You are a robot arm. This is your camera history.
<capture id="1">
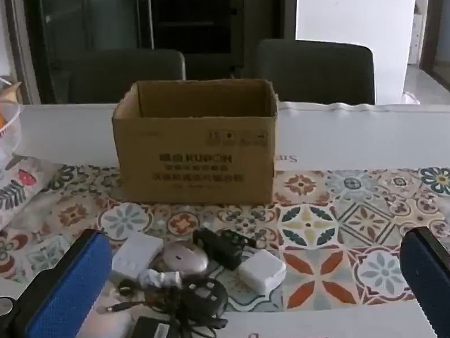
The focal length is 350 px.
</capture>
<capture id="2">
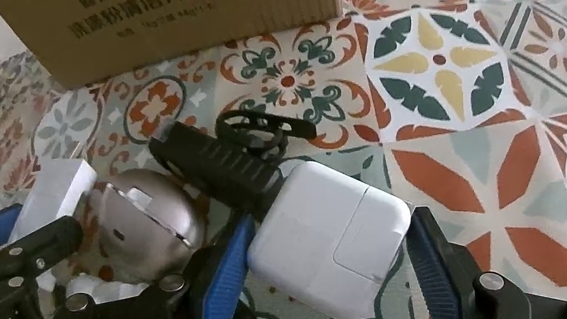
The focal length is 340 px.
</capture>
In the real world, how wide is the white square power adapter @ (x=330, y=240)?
Roughly 4.2 cm.
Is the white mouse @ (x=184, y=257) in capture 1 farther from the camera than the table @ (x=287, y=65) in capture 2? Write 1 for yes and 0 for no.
1
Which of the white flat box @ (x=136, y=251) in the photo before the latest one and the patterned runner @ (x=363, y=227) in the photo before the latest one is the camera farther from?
The patterned runner.
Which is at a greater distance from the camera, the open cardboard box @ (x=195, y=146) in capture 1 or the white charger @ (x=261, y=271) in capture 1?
The open cardboard box.
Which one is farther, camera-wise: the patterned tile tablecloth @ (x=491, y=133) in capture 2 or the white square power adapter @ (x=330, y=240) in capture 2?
The patterned tile tablecloth.
